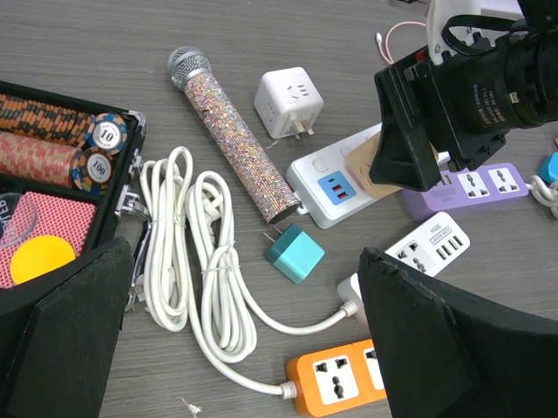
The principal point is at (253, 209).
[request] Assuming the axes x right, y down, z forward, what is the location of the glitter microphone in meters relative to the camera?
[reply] (-0.068, -0.146, 0.419)
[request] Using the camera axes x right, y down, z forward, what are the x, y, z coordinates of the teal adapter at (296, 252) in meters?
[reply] (0.041, 0.042, 0.365)
